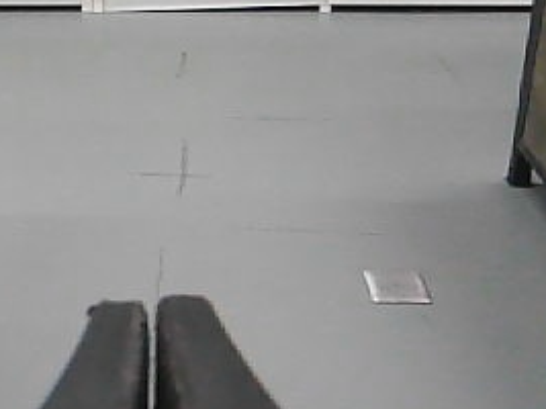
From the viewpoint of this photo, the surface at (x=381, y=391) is 177 cm away.
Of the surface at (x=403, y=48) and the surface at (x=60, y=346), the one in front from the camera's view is the surface at (x=60, y=346).
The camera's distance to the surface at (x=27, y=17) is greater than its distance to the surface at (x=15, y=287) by 178 cm.
